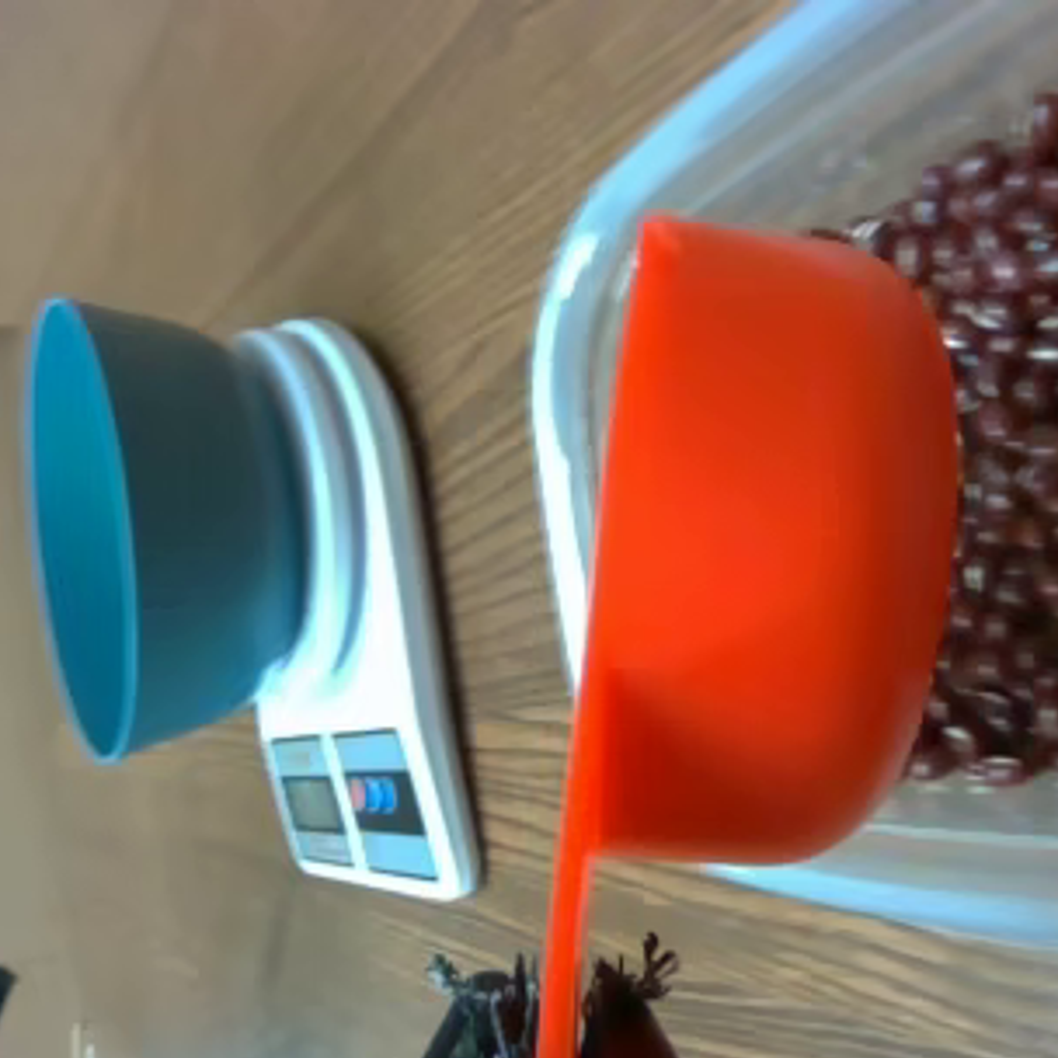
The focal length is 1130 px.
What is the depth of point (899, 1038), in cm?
24.3
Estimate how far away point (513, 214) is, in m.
0.34
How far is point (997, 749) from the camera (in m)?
0.17
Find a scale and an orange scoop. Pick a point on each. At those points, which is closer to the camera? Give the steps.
Scale: at (353, 701), depth ≈ 41.1 cm
Orange scoop: at (777, 506), depth ≈ 9.1 cm
Compare the depths: 9.1 < 41.1
Closer: orange scoop
